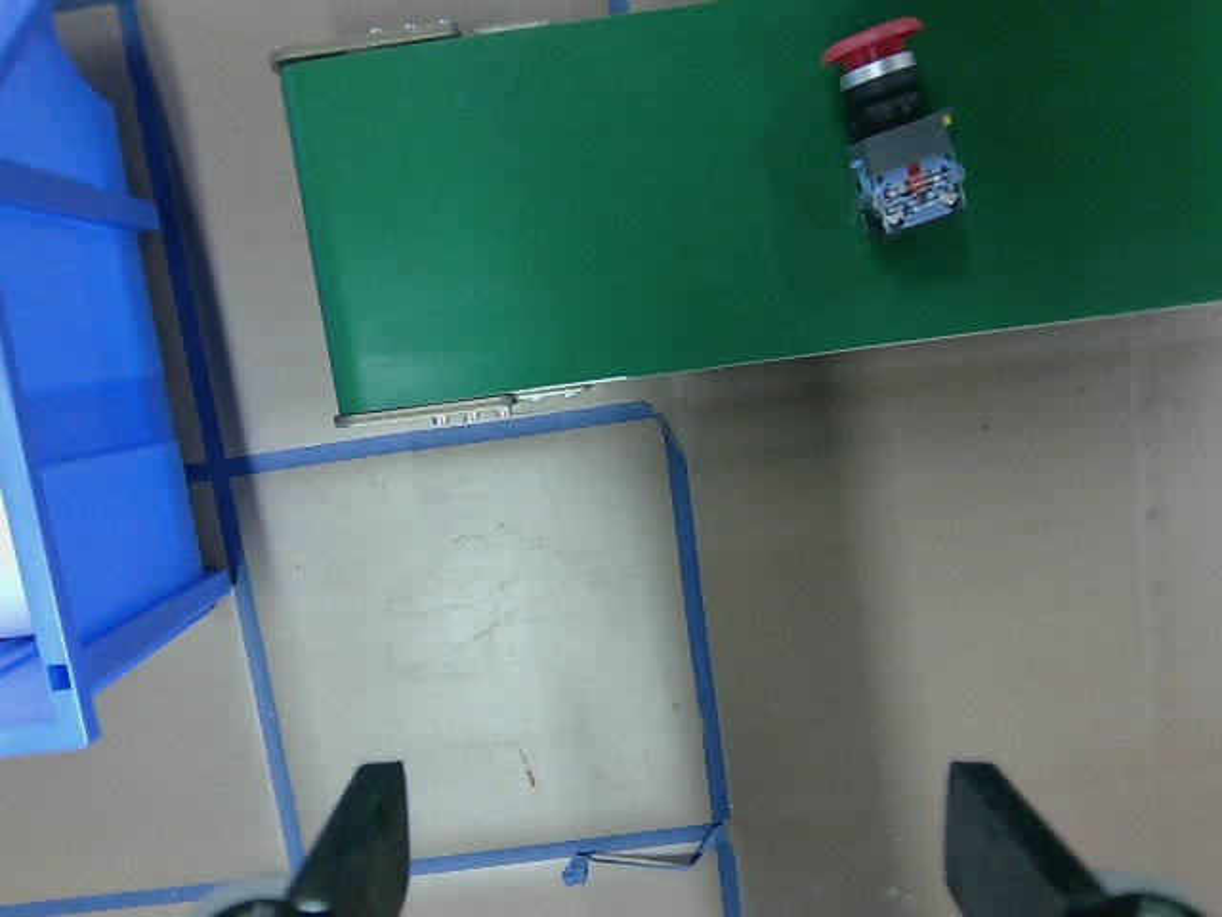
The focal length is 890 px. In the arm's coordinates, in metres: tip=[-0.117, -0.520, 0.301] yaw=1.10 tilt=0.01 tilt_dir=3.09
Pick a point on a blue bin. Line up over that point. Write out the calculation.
Blue bin: at (104, 574)
Going straight down, the gripper lands at: (647, 512)
Offset right in the picture ~ -0.236 m
Offset up in the picture ~ -0.007 m
Picture right, in the arm's axes = (cos(yaw), sin(yaw)) = (cos(1.10), sin(1.10)) = (0.454, 0.891)
Picture up, in the arm's axes = (-sin(yaw), cos(yaw)) = (-0.891, 0.454)
Move = offset right * picture right + offset up * picture up = -0.236 * (0.454, 0.891) + (-0.007) * (-0.891, 0.454) = (-0.101, -0.213) m
Target = tip + move = (-0.117, -0.520) + (-0.101, -0.213) = (-0.218, -0.733) m
Length of the move = sqrt((-0.101)**2 + (-0.213)**2) = 0.236 m
Lined up before the move (within 0.02 m)? 0.236 >= 0.02, so no
